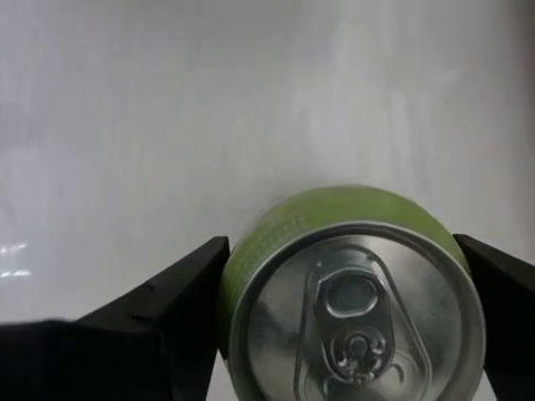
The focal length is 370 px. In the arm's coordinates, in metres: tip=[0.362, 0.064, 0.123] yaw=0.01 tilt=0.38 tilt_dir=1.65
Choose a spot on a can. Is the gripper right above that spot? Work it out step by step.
Can: at (351, 321)
Where the gripper would land: (344, 262)
Error right in the picture ≈ -0.001 m
Error up in the picture ≈ -0.009 m
Picture right, in the arm's axes = (cos(yaw), sin(yaw)) = (cos(0.01), sin(0.01)) = (1.000, 0.010)
Picture up, in the arm's axes = (-sin(yaw), cos(yaw)) = (-0.010, 1.000)
Move = error right * picture right + error up * picture up = -0.001 * (1.000, 0.010) + (-0.009) * (-0.010, 1.000) = (-0.001, -0.009) m
Goal = tip + move = (0.362, 0.064) + (-0.001, -0.009) = (0.361, 0.055) m
Distance to move = sqrt((-0.001)^2 + (-0.009)^2) = 0.009 m
Lined up (within 0.02 m)? 0.009 < 0.02, so yes
